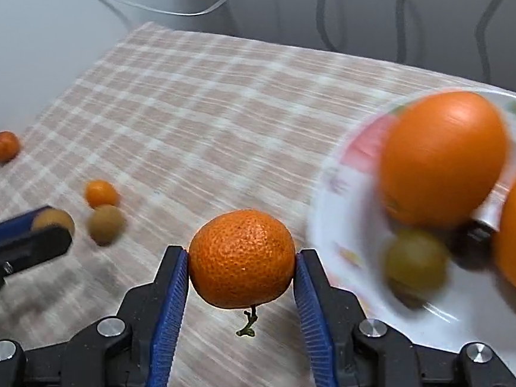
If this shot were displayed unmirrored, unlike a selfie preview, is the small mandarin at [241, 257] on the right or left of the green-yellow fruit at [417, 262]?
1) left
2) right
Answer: 1) left
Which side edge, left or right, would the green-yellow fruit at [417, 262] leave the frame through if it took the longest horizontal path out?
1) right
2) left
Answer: 2) left
